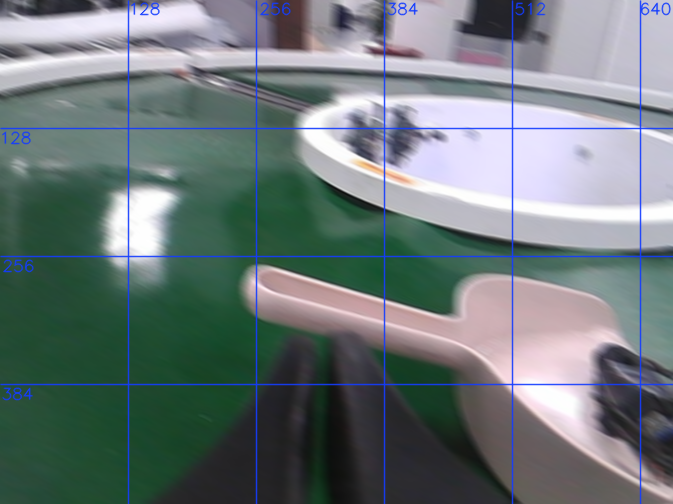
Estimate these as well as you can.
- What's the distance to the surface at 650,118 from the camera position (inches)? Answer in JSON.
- {"answer_in": 55.0}
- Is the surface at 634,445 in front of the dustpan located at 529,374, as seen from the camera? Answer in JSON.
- {"answer": true}
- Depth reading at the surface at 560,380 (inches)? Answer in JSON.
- {"answer_in": 16.7}
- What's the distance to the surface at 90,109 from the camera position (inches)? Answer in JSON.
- {"answer_in": 37.9}
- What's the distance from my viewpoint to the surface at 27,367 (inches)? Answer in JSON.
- {"answer_in": 14.9}
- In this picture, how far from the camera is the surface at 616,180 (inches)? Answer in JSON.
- {"answer_in": 41.7}
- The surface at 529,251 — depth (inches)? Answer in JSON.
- {"answer_in": 24.4}
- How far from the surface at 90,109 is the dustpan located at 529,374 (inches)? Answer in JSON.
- {"answer_in": 31.6}
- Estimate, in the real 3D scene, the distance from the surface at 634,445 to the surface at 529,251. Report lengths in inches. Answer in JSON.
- {"answer_in": 10.9}
